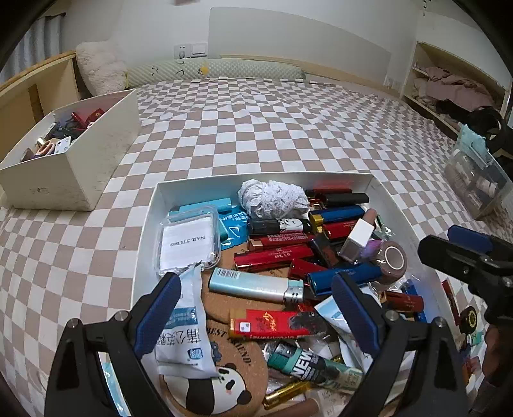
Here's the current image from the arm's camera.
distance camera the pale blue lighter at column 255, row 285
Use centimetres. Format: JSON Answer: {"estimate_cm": 15.7}
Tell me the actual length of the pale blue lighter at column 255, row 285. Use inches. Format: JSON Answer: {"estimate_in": 3.1}
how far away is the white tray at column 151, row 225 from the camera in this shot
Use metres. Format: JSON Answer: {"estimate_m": 0.189}
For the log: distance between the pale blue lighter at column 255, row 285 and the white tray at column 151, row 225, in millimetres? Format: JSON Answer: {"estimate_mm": 125}
